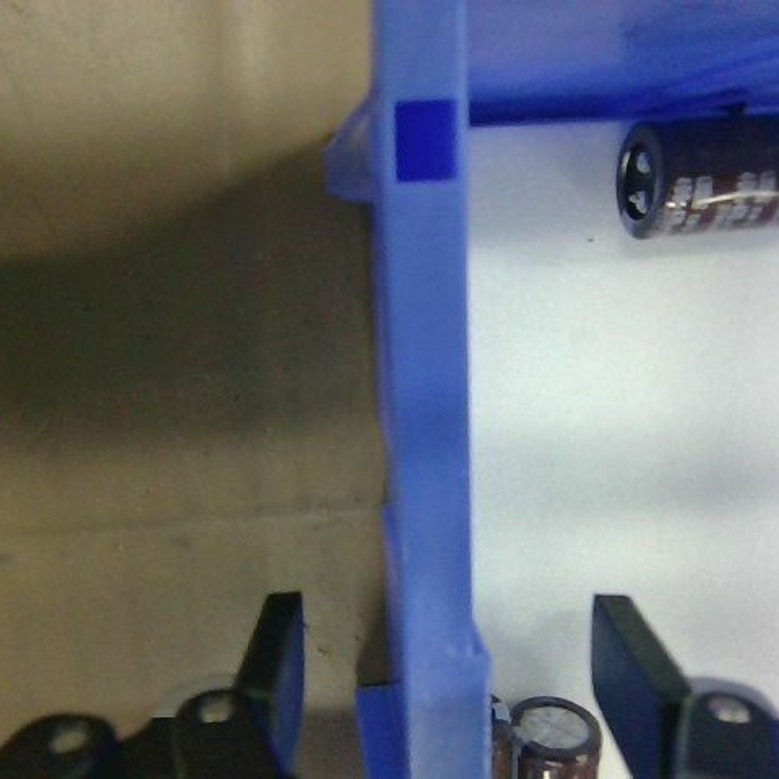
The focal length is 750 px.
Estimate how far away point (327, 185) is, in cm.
21.9
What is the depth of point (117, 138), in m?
0.212
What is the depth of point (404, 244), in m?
0.099
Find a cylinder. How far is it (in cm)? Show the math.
Location: (763, 169)
Edge pixels: (723, 117), (732, 229)
Size in the image = √((732 - 723)² + (229 - 117)²) = 112 px
Actual size ≈ 2.9 cm
Depth = focal length × actual size / size in the image = 750 × 2.9 / 112 = 19.4 cm
